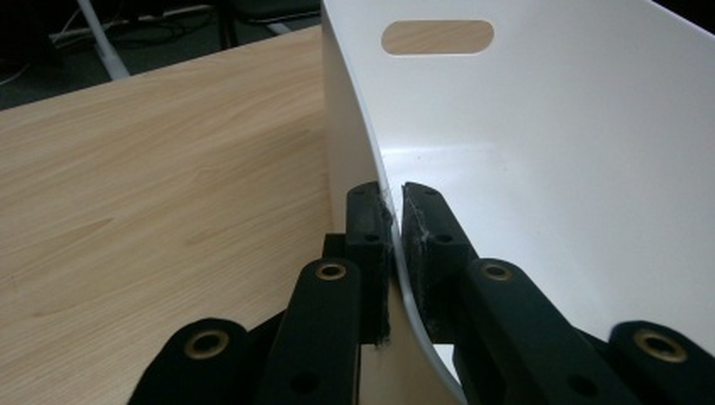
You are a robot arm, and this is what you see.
- depth reading for point (481, 306) (centimetres): 6.5
- point (123, 162) depth from viewpoint (centimetres): 30.7
- point (86, 296) camera depth (centimetres): 22.6
- point (27, 115) z distance from camera (centimetres): 34.4
- point (648, 174) camera range (centimetres): 22.3
- point-to-point distance point (648, 174)–point (86, 296) (centimetres): 35.6
- point-to-point distance point (123, 162)–point (481, 306) (centimetres): 33.1
